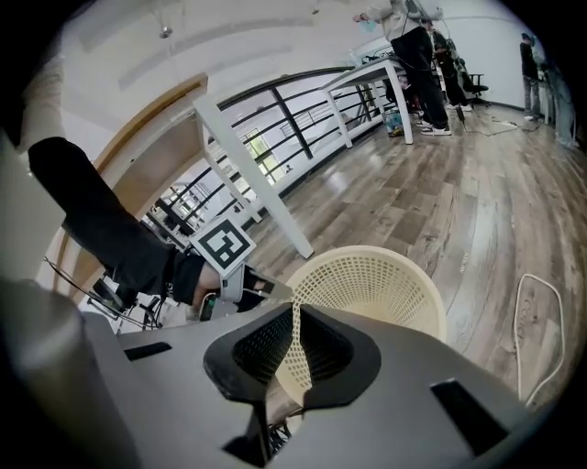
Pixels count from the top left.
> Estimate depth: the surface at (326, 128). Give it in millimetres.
approximately 1370 millimetres
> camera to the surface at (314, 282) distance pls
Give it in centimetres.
approximately 28.4 centimetres
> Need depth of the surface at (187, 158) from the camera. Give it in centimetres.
approximately 67.1 centimetres
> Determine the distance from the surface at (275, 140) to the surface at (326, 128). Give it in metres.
approximately 0.680 metres
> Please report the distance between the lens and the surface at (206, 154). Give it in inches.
approximately 30.8 inches
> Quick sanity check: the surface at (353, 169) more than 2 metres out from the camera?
no
